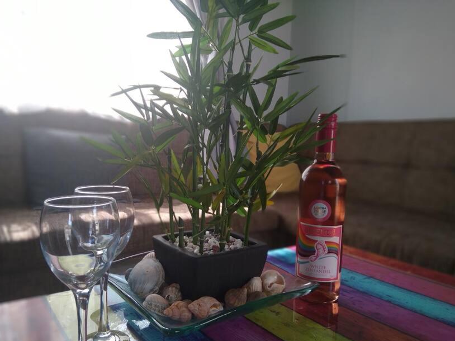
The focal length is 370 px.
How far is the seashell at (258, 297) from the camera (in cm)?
55.3
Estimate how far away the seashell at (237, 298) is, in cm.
53.6
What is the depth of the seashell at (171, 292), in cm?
53.5
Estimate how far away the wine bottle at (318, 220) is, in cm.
63.4
